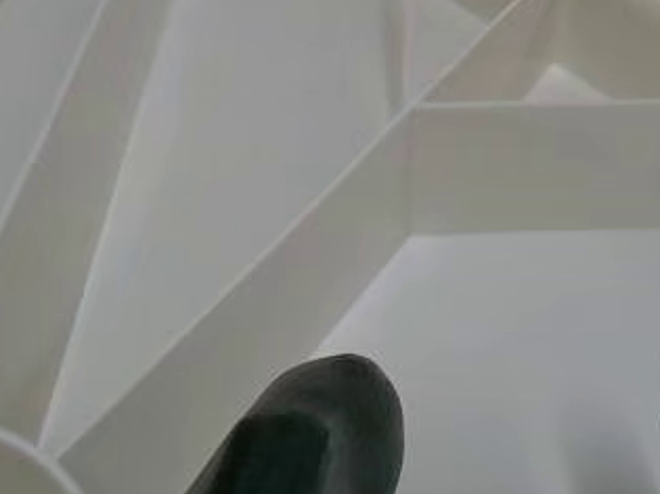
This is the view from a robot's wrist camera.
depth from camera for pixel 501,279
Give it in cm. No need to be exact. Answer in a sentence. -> The camera sees pixel 501,279 at a depth of 16 cm.
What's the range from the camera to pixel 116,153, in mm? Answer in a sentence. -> In this image, the depth of pixel 116,153 is roughly 187 mm.
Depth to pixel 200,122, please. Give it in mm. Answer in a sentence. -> Pixel 200,122 lies at roughly 199 mm from the camera.
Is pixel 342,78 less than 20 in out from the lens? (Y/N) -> Y.
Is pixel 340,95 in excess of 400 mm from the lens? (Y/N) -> N.
